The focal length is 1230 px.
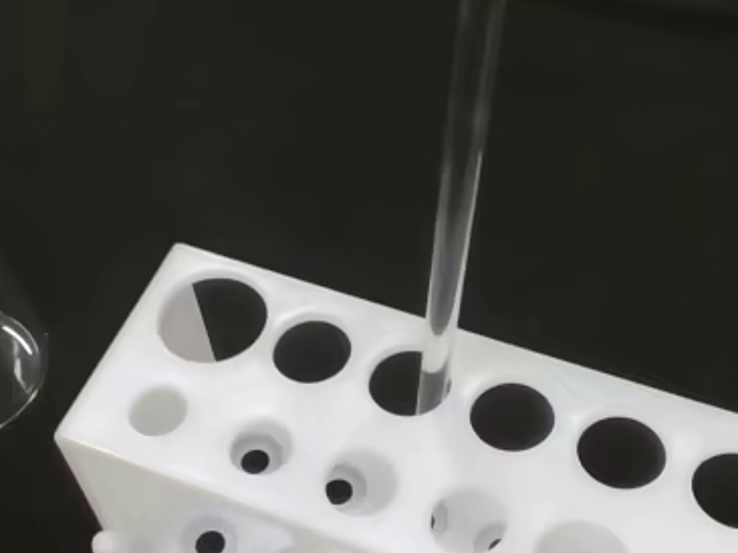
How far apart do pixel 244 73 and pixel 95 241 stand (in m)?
0.10

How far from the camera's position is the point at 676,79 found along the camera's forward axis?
20.44 inches

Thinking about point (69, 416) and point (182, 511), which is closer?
point (69, 416)

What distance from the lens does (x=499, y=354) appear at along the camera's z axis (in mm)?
335

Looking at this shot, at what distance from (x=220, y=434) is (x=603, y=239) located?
8.00 inches

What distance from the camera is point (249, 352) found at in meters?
0.34

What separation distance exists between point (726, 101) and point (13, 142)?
0.965ft

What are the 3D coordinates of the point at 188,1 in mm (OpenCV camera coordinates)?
(-82, -125, 565)

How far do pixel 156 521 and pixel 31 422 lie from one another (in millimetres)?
81

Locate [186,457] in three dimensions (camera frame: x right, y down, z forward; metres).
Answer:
(-0.048, 0.048, 0.320)

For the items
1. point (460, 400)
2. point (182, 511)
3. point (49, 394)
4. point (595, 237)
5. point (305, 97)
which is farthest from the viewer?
point (305, 97)

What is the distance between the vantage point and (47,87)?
1.759ft

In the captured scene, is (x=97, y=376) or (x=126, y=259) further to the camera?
(x=126, y=259)

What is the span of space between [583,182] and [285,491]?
22.5 cm

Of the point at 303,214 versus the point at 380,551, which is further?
the point at 303,214

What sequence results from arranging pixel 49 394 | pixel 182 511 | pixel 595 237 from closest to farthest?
1. pixel 182 511
2. pixel 49 394
3. pixel 595 237

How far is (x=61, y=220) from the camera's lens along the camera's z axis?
0.49 m

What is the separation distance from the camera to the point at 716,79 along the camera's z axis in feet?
1.70

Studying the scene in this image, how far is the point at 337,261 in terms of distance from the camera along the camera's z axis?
1.547 feet

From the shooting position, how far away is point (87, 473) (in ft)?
1.11

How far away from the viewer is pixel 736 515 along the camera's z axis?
32.5 cm

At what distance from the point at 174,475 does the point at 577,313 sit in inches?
7.40

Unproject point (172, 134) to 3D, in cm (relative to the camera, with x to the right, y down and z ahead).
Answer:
(-8.2, -6.0, 51.6)
